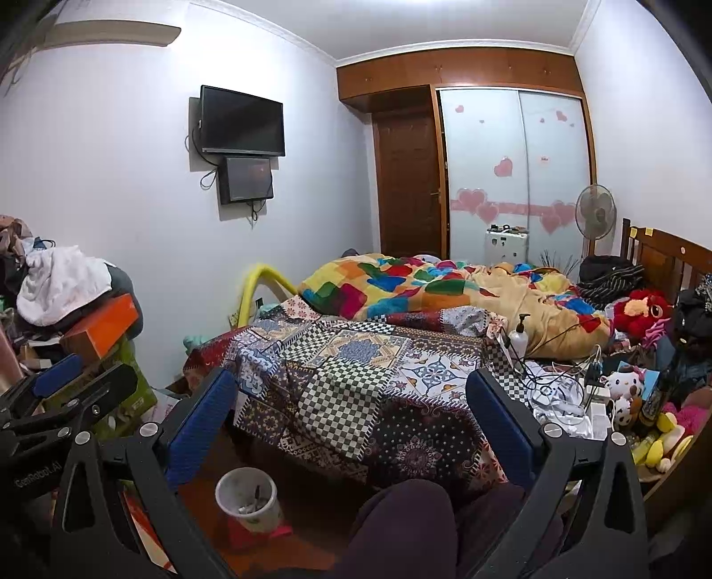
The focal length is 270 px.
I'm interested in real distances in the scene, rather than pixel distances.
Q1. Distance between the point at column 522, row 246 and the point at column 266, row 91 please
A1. 229 cm

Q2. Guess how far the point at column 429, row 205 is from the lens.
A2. 300 cm

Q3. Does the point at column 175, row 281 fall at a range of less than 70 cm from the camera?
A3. no

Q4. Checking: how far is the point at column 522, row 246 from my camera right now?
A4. 181 cm

